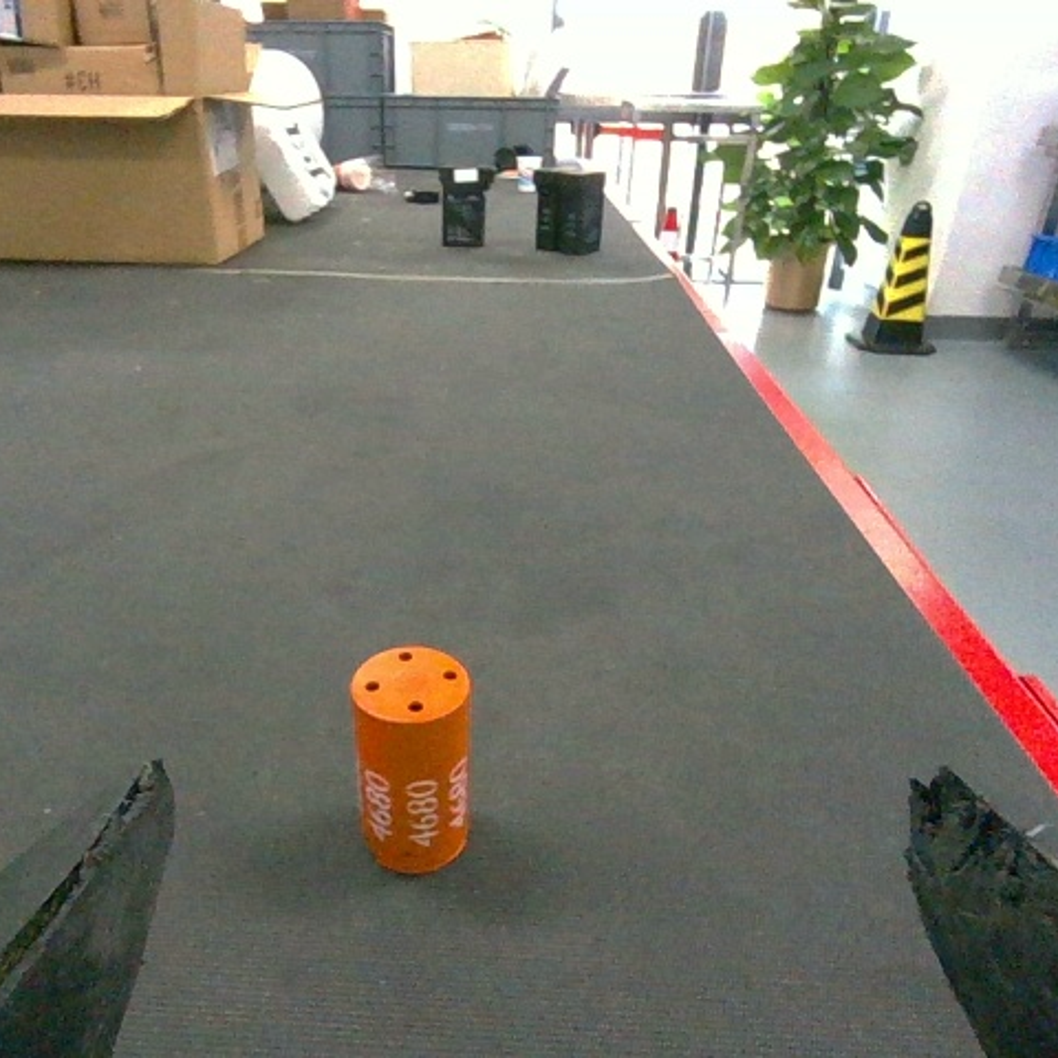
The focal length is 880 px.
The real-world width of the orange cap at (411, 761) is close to 4.2 centimeters.
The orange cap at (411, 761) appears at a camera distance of 31.6 centimeters.
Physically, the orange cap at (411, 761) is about 8.9 centimeters in length.
